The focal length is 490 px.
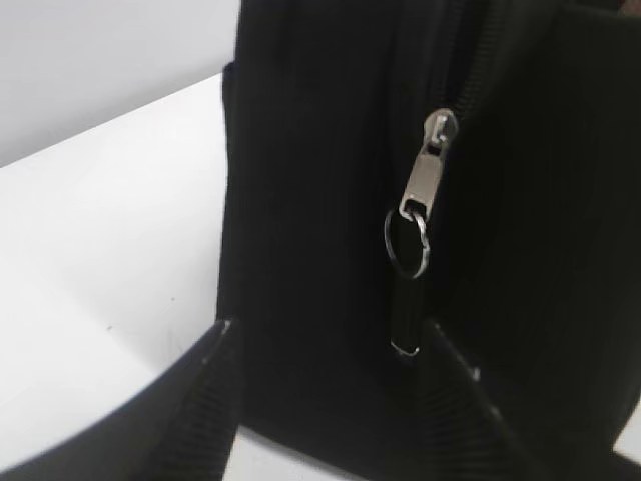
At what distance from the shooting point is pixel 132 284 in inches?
12.08

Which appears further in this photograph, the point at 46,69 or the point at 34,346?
the point at 46,69

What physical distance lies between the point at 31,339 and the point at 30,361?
15 millimetres

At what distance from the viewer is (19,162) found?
0.383m

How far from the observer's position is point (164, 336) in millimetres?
282

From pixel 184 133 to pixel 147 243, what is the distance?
0.455 ft

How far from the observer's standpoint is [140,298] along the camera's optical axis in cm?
29.9

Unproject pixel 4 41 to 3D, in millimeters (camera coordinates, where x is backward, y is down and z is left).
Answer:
(-361, -135, 233)

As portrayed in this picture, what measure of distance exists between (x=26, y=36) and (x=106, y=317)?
9.25 inches

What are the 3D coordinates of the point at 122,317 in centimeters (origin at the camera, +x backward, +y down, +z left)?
(-28.8, 5.3, 11.7)

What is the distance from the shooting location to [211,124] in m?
0.451

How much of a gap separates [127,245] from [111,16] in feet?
0.723

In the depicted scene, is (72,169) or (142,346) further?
(72,169)

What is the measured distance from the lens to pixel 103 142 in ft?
1.350

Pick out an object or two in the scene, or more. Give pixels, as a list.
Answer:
- zipper (471, 90)

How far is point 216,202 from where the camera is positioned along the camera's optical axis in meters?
0.371

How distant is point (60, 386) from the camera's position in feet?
0.835

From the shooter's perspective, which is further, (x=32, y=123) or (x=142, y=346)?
(x=32, y=123)
